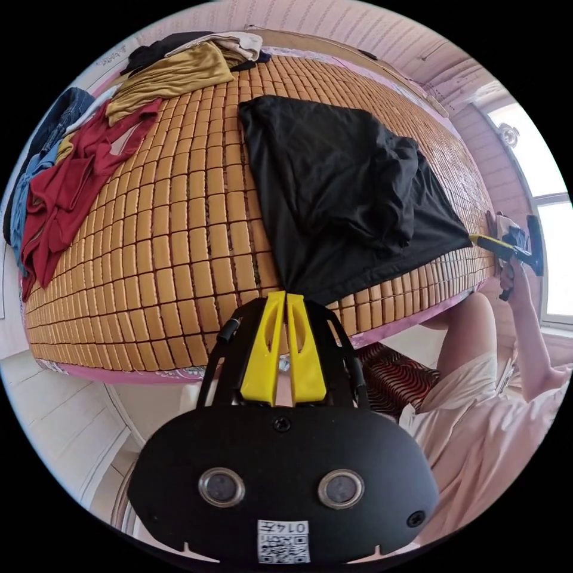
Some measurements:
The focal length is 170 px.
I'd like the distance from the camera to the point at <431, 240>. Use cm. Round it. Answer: 26 cm.
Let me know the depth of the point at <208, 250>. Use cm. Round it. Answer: 18 cm.
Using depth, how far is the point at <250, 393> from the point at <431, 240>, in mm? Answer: 389 mm.
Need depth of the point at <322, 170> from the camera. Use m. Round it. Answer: 0.20 m.
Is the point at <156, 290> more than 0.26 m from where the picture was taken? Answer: No.
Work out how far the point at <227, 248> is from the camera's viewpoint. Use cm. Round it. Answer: 18 cm.
